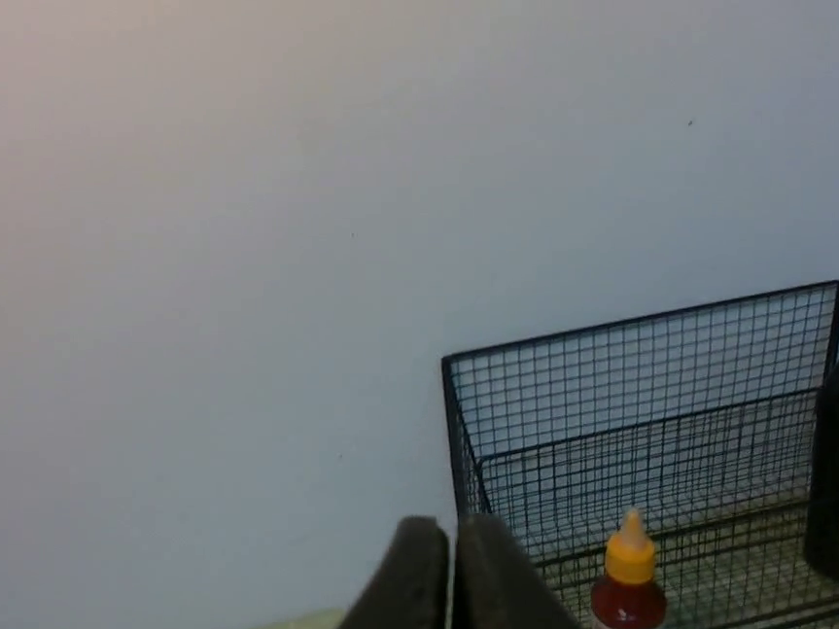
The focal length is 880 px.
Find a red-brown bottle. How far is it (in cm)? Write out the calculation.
Position in the image: (628, 599)
Edges: (591, 599), (665, 599)
Span in the image = 665 - 591 = 74 px
Physical span ≈ 5.2 cm
Depth = focal length · physical span / span in the image = 880 · 5.2 / 74 = 61.8 cm
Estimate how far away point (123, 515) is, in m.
0.698
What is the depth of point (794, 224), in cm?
71.2
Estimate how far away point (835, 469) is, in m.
0.663
